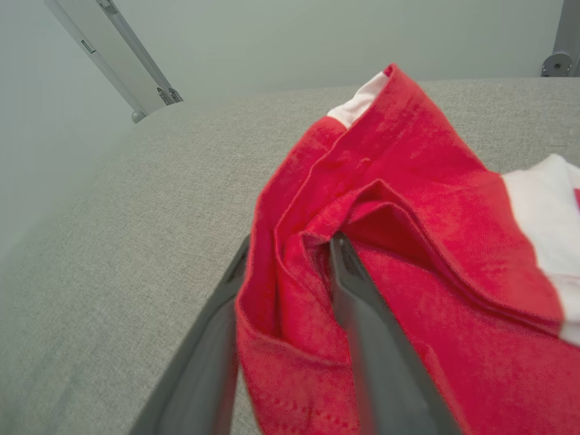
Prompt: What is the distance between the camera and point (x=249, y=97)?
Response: 39.3cm

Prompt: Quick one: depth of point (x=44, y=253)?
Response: 34.0cm

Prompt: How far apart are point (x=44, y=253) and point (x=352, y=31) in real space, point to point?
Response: 59.4cm

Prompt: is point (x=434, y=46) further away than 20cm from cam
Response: Yes

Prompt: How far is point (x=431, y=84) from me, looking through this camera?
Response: 28.6cm

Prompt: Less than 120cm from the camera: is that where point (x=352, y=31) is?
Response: Yes

